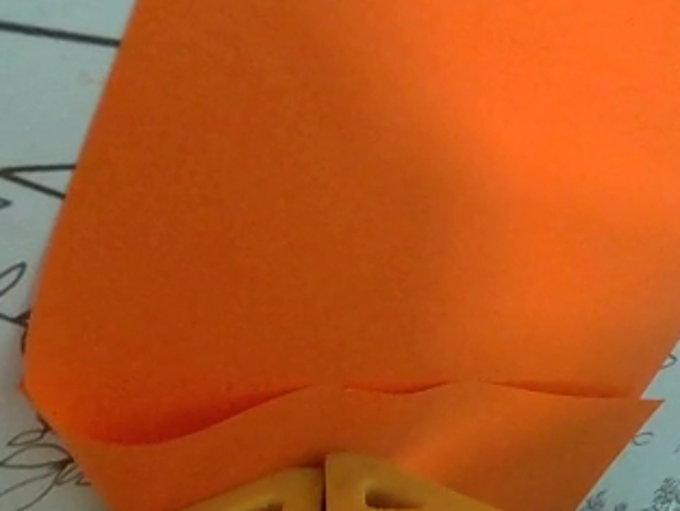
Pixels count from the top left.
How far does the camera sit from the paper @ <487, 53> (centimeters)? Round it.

7 centimeters

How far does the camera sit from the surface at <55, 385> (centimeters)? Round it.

7 centimeters

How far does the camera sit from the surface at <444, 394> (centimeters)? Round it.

10 centimeters

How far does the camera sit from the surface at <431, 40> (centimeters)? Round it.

7 centimeters

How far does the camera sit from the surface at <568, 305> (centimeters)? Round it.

11 centimeters

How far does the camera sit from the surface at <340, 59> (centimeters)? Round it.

6 centimeters

